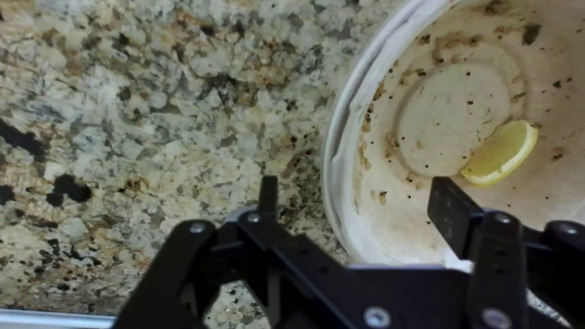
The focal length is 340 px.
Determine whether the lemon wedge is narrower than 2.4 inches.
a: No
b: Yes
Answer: b
